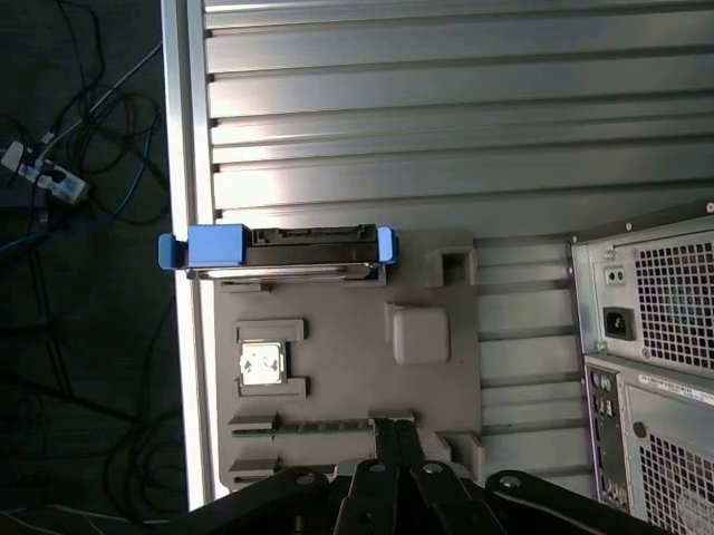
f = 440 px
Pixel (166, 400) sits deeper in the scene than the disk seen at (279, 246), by 37.4 inches.
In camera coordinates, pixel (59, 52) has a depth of 46.6 inches.
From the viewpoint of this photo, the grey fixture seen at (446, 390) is 14.4 inches away.
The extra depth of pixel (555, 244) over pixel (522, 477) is 10.5 inches.
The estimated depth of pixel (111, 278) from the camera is 46.1 inches.
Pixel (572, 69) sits 15.0 inches from the camera.
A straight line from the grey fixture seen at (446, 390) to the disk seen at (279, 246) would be 8.5 inches long.
